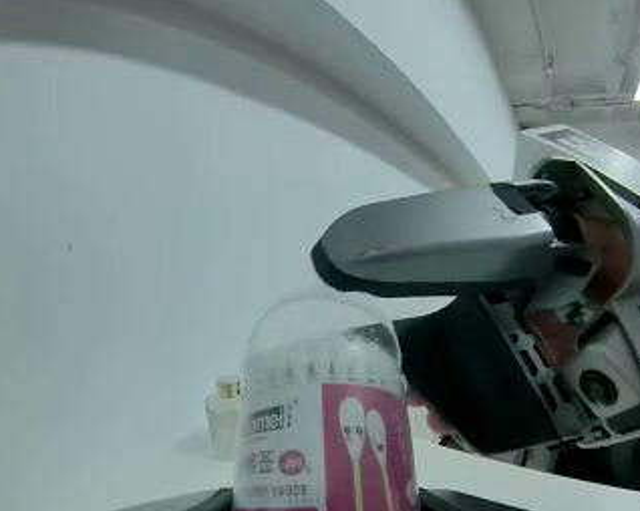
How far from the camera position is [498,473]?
0.836 ft

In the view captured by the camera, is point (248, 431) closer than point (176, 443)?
Yes

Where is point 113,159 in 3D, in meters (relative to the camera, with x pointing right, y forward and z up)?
(-0.283, 0.390, 0.147)

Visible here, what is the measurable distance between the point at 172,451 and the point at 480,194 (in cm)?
44.5

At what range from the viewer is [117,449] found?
1.036 feet

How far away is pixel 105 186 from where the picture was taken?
1.239 ft

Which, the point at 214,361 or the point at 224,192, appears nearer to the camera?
the point at 214,361

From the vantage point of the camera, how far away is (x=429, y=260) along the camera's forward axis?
0.087m

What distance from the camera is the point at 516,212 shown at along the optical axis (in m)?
0.093

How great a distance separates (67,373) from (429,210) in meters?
0.436

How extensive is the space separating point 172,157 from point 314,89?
44.4 cm

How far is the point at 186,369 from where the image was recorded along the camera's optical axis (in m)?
0.423

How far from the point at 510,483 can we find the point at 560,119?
15.971ft

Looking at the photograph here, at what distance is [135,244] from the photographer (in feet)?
1.312

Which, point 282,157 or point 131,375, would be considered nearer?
point 131,375

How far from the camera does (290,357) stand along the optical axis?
95mm

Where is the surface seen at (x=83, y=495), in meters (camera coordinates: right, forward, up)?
(-0.279, 0.221, -0.256)

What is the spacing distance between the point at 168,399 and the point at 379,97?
3.054 ft

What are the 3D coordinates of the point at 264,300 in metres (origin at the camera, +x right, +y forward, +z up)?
(-0.104, 0.563, -0.083)

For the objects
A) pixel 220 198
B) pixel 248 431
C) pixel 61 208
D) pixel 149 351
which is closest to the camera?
pixel 248 431

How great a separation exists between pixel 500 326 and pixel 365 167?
81.1 cm

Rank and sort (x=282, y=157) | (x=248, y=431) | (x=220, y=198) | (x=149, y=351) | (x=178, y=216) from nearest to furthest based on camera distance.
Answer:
1. (x=248, y=431)
2. (x=149, y=351)
3. (x=178, y=216)
4. (x=220, y=198)
5. (x=282, y=157)

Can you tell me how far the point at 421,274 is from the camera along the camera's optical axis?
90 mm
